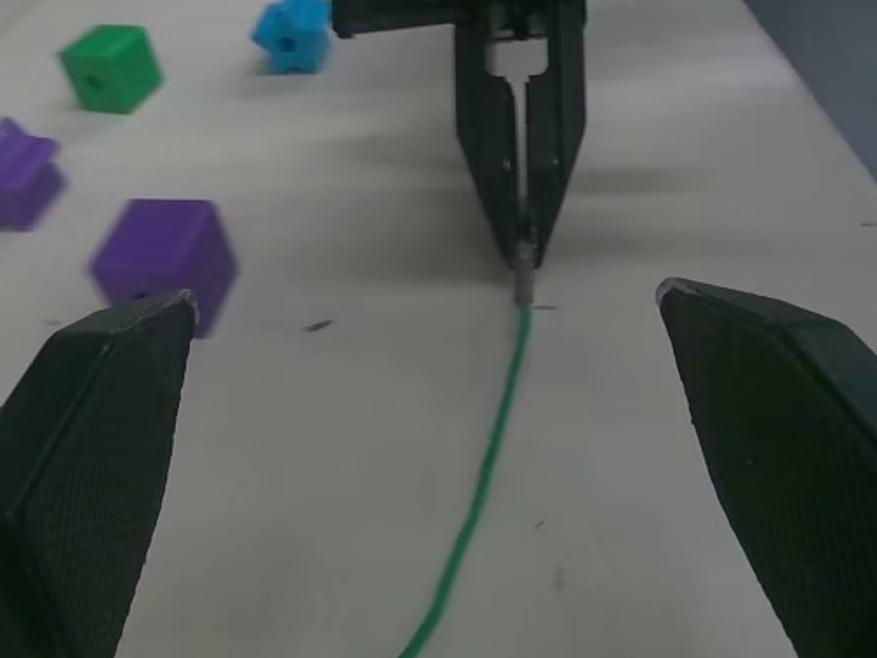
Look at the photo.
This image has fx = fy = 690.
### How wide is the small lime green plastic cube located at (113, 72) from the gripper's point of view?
4cm.

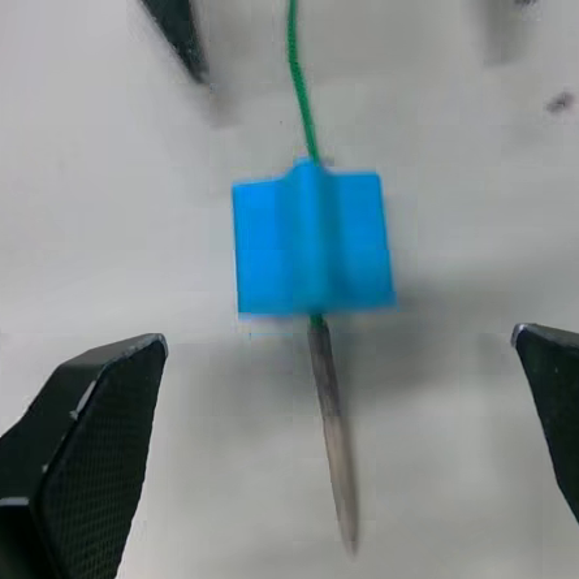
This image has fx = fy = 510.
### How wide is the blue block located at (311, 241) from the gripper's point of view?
3cm.

